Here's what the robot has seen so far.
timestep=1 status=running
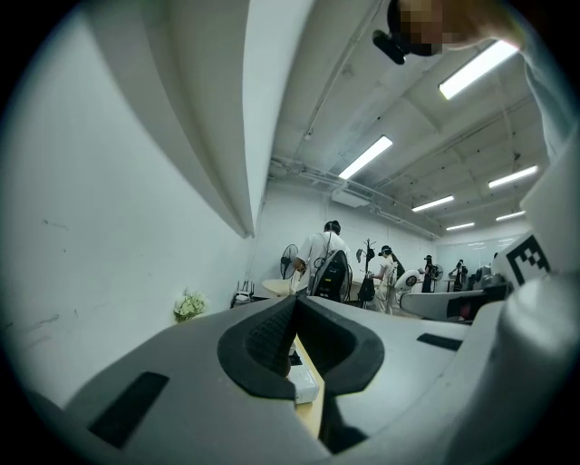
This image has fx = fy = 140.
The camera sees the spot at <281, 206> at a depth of 3.41 meters.
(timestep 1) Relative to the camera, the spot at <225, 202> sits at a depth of 0.86 meters.
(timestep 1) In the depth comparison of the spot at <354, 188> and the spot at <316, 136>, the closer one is the spot at <316, 136>.
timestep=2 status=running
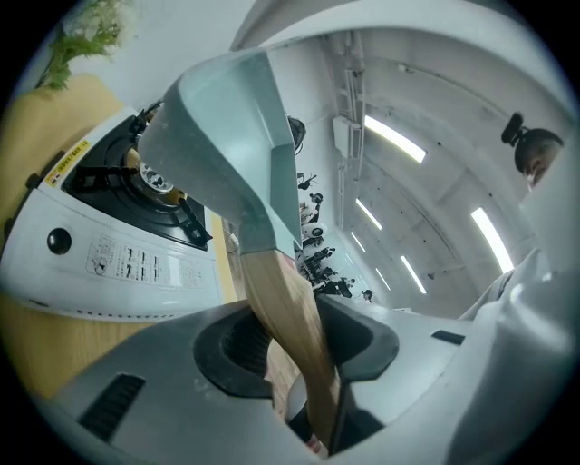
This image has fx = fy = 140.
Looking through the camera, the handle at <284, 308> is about 0.06 meters away.
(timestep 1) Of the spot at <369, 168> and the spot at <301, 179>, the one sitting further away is the spot at <301, 179>.
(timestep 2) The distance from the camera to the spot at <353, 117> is 2.27 meters.
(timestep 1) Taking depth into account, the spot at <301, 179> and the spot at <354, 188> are 1.40 meters apart.
